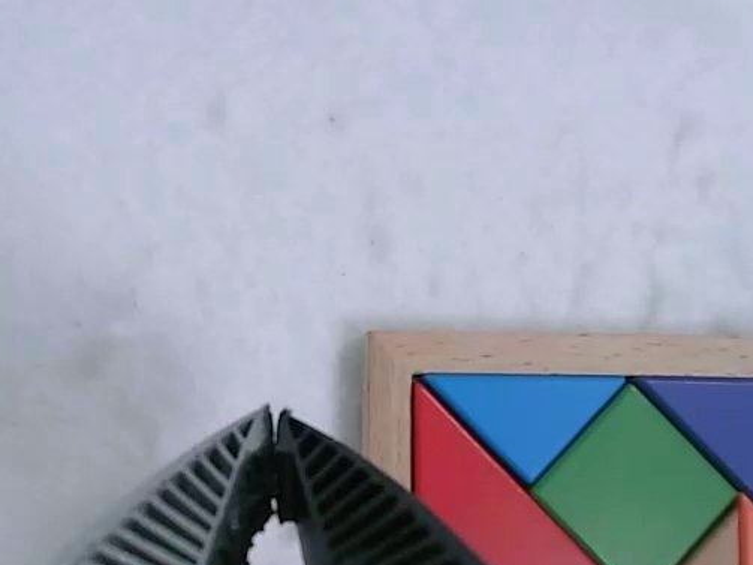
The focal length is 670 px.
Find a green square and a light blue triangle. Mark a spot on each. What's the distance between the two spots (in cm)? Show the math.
Green square: pixel (632, 490), depth ≈ 14.9 cm
Light blue triangle: pixel (526, 415), depth ≈ 15.0 cm
Gap across the image ≈ 2.8 cm
Depth gap = 15.0 - 14.9 = 0.1 cm
Straight-line distance = √(gap across the image² + depth gap²) = √(2.8² + 0.1²) = 2.8 cm
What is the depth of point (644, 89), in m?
0.172
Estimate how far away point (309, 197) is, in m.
0.163
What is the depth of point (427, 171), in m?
0.166
